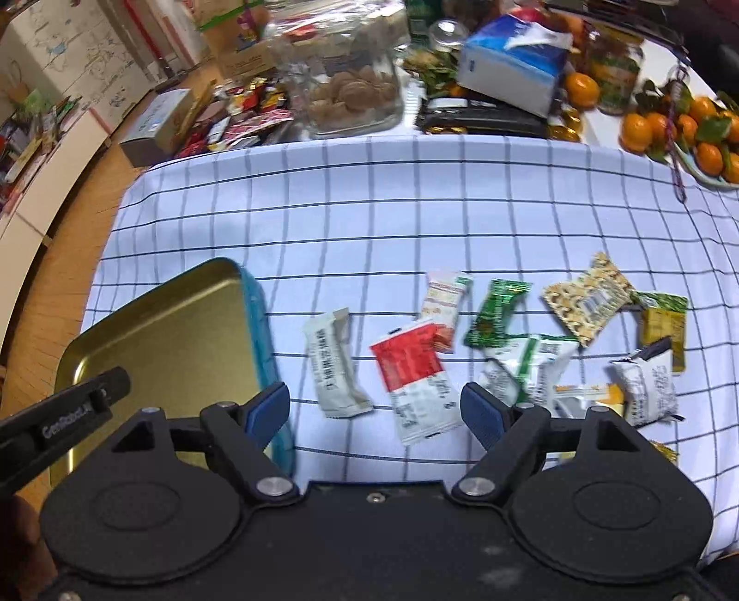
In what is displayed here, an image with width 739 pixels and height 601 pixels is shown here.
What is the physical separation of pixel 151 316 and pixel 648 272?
0.481 meters

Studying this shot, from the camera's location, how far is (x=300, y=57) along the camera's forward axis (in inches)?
10.75

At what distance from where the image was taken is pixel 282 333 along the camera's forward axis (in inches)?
10.82

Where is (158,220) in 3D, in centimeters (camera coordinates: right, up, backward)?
(-24.7, 9.4, -32.2)

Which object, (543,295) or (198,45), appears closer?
(543,295)

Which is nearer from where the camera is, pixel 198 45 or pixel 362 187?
pixel 362 187

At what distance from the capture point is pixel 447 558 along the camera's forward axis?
4.0 cm

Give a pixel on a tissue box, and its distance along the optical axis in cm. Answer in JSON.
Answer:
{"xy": [508, 69], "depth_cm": 26.5}

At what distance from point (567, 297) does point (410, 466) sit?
6.31 inches

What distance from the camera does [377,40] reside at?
26.9cm

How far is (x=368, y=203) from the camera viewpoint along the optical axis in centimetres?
30.2

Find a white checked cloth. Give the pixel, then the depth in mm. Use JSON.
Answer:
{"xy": [369, 208], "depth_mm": 301}

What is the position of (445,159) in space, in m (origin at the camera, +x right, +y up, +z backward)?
(0.060, 0.128, -0.282)

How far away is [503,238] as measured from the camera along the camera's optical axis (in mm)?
270

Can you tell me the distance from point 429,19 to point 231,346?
480 mm

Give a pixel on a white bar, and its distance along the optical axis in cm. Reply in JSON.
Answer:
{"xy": [334, 364], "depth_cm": 23.1}

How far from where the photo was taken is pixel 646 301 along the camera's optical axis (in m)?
0.196

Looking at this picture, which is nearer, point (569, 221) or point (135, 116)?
point (569, 221)

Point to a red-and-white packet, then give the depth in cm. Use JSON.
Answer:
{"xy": [415, 375], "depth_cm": 22.2}

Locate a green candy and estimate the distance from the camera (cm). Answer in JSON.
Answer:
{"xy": [497, 315], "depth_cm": 22.4}

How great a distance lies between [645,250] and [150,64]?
269.7cm

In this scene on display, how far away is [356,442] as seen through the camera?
226mm

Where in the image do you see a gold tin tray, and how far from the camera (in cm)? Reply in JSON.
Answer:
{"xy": [161, 333], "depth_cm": 30.2}
